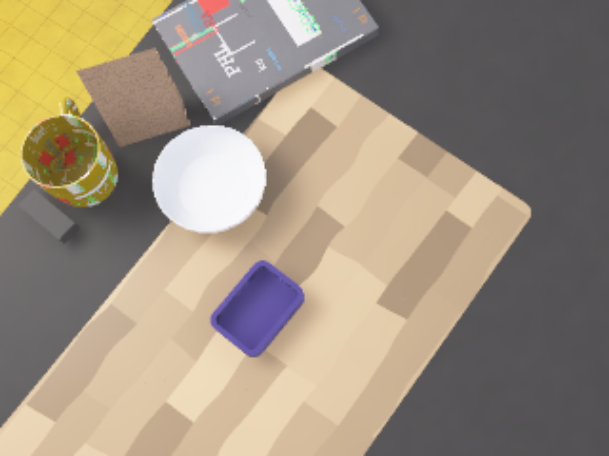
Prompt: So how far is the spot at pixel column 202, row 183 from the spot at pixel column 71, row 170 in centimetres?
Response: Roughly 14.9 cm

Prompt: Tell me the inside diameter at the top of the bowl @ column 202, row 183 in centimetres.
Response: Roughly 11.9 cm

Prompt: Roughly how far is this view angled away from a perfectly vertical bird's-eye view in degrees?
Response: Roughly 17 degrees

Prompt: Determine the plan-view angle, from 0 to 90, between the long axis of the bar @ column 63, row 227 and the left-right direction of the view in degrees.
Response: Roughly 41 degrees

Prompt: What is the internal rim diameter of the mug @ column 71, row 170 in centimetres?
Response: Roughly 7.8 cm

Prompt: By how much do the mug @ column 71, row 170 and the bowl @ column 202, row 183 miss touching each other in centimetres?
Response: Roughly 4.7 cm

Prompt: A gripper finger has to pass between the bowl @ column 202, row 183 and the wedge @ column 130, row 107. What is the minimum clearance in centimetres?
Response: Roughly 2.9 cm

